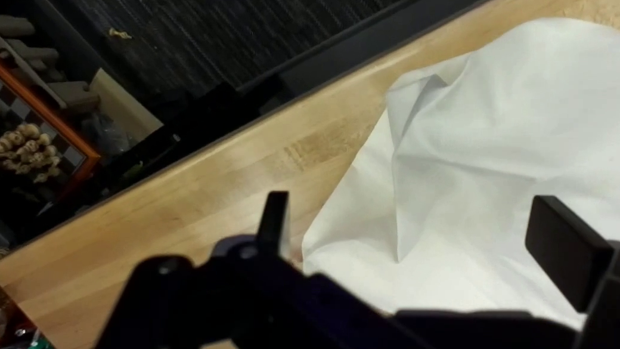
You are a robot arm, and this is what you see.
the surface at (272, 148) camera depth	14.4 in
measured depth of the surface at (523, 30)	8.6 in
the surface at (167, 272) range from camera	4.1 in
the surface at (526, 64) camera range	8.3 in
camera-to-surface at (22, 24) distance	51.2 in
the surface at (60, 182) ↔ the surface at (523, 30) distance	47.6 in
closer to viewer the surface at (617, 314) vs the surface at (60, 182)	The surface at (617, 314)
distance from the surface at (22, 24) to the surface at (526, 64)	58.6 in
